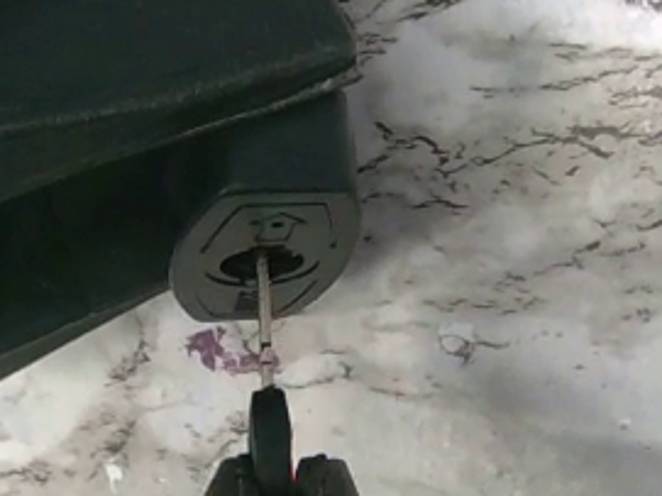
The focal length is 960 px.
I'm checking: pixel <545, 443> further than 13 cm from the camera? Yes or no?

Yes

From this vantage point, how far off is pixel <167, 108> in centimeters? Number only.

12.1

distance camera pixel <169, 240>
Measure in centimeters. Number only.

15.0

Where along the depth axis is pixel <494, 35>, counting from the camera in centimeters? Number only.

17.2

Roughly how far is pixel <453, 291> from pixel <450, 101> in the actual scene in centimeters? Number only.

3.5

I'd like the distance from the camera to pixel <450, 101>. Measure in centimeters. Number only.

17.7

